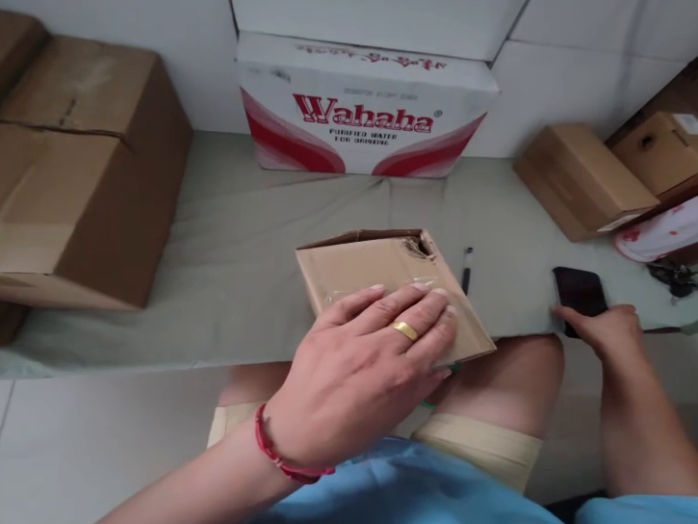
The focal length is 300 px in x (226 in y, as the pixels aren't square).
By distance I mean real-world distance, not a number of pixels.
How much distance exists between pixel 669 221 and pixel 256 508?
28.01 inches

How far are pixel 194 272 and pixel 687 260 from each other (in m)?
0.85

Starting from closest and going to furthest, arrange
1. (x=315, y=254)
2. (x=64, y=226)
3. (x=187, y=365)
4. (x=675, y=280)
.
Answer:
(x=315, y=254) → (x=64, y=226) → (x=187, y=365) → (x=675, y=280)

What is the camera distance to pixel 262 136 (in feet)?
1.64

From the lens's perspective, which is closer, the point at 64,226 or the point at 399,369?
the point at 399,369

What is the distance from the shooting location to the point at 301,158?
539mm

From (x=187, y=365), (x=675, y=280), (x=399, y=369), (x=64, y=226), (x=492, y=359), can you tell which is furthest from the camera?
(x=675, y=280)

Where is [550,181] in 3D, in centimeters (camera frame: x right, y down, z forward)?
(38.3, -20.0, 57.5)

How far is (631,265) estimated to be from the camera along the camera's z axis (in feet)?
1.71

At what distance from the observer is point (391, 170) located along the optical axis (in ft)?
1.86

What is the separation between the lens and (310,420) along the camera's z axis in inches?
6.13

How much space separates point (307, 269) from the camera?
23.0cm

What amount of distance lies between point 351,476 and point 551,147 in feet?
2.36

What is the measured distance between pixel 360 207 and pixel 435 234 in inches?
5.51

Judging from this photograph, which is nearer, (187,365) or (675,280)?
(187,365)

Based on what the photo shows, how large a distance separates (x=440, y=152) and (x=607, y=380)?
503 mm

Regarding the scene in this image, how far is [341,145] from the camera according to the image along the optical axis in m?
0.51

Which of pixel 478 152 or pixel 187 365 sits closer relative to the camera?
pixel 187 365

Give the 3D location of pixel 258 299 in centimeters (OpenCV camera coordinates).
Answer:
(-12.2, 6.9, 42.2)

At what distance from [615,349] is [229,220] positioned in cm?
57.2

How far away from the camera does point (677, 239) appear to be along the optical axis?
18.18 inches

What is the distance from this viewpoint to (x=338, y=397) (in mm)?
156

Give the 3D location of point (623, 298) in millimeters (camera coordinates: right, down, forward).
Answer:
(475, 81, 479)
